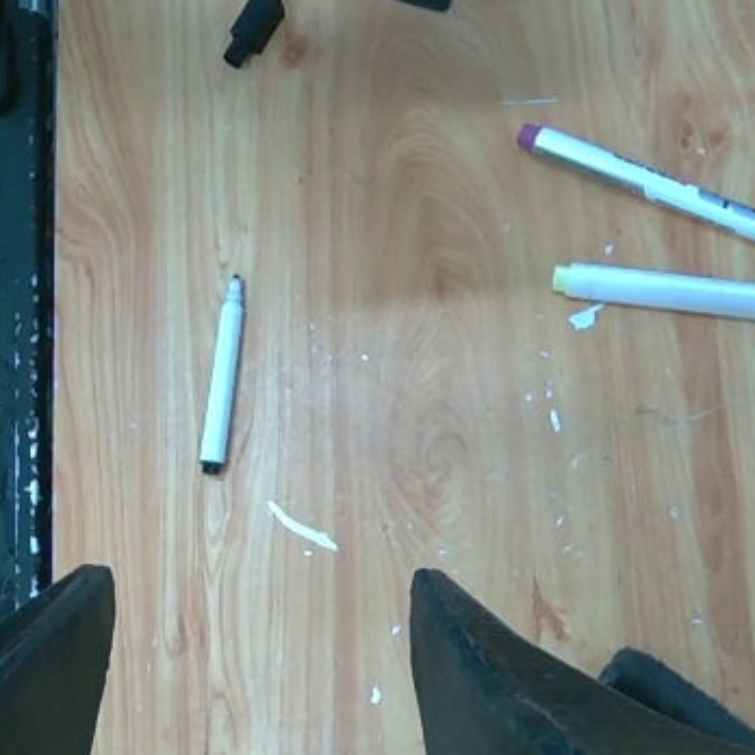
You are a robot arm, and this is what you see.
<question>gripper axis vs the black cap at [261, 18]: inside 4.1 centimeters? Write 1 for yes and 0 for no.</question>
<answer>1</answer>
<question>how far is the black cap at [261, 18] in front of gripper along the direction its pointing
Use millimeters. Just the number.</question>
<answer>305</answer>
